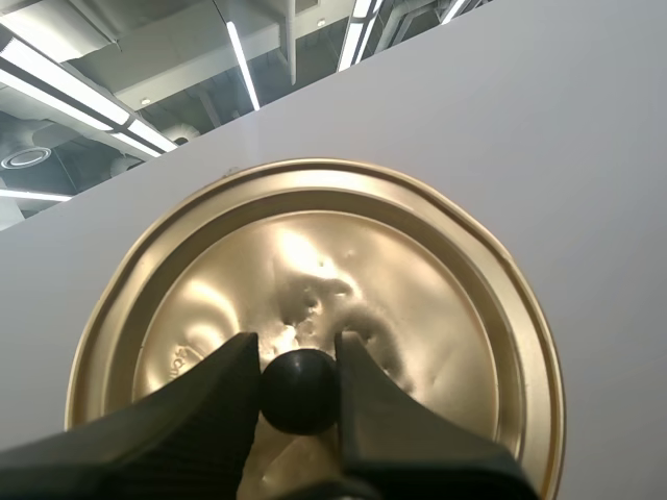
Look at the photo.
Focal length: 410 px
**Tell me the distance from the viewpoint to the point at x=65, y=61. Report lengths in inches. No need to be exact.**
About 16 in.

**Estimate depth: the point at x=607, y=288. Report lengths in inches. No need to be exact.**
About 9 in.

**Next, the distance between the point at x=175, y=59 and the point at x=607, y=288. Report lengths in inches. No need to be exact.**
About 17 in.

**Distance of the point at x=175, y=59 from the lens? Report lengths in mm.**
About 412 mm.

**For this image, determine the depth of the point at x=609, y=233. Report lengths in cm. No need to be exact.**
About 23 cm.

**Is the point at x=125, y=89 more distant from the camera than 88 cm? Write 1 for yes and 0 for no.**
0

